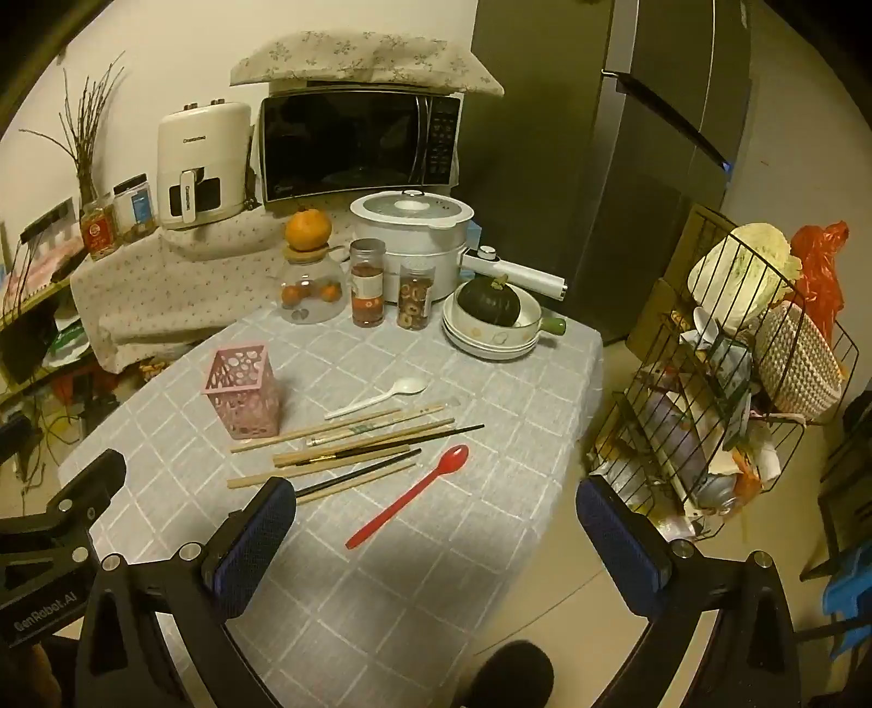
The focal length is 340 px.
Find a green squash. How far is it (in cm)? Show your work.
Pixel: (485, 298)
Edge pixels: (456, 300), (519, 300)
Apparent span = 519 - 456 = 63 px
Physical span ≈ 10.0 cm
Distance from the camera = focal length · physical span / apparent span = 340 · 10.0 / 63 = 54.0 cm
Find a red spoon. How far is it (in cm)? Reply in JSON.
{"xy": [455, 456], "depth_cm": 40.9}
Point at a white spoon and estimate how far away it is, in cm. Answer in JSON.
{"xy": [407, 386], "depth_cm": 47.9}
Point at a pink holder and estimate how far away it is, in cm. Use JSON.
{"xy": [240, 389], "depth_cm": 31.7}
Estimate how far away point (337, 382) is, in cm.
47.9
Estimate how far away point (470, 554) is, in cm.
32.5
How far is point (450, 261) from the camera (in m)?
0.589
